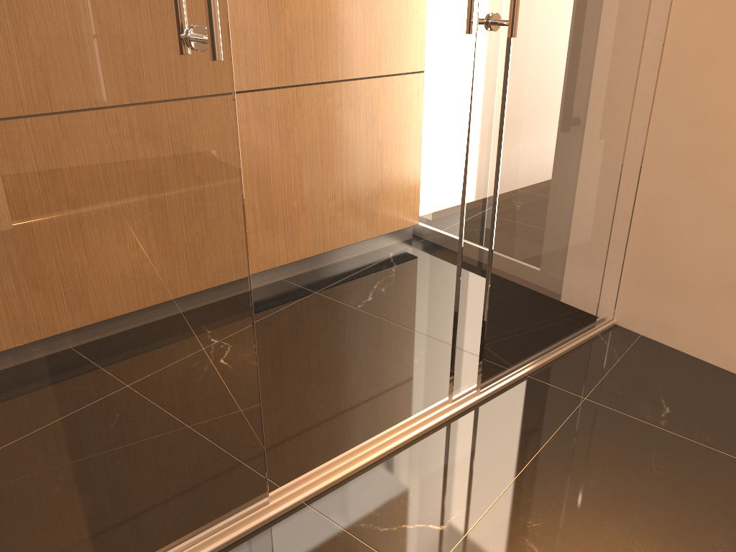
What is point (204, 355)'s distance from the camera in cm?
149

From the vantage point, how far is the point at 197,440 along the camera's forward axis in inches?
61.1

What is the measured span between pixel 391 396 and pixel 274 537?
0.72 metres

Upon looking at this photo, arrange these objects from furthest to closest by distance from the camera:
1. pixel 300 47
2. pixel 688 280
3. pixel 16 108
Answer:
pixel 300 47 > pixel 688 280 > pixel 16 108

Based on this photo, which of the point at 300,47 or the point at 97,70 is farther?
the point at 300,47

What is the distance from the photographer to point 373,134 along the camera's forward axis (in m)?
3.18

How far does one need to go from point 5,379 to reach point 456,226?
2.58 metres

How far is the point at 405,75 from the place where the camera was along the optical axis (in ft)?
10.5

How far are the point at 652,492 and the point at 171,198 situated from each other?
157 centimetres

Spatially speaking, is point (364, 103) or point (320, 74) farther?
point (364, 103)

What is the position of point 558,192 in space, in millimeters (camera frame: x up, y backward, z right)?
(284, -2161, 645)

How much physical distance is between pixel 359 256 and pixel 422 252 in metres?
0.35

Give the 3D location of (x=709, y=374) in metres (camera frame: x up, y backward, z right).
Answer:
(-0.37, -2.42, 1.29)

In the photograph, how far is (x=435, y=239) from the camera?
3603mm

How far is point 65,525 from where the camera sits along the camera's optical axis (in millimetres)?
1396

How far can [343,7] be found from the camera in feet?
9.29

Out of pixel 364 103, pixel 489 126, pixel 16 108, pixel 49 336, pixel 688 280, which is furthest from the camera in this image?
pixel 364 103

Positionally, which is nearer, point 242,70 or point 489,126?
point 489,126

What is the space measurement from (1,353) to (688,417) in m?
2.06

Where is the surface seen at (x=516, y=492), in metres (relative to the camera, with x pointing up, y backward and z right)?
(-0.63, -1.86, 0.43)

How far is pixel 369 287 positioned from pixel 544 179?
122 cm

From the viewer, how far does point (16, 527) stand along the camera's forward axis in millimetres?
1323

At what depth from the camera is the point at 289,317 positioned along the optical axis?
2.82m
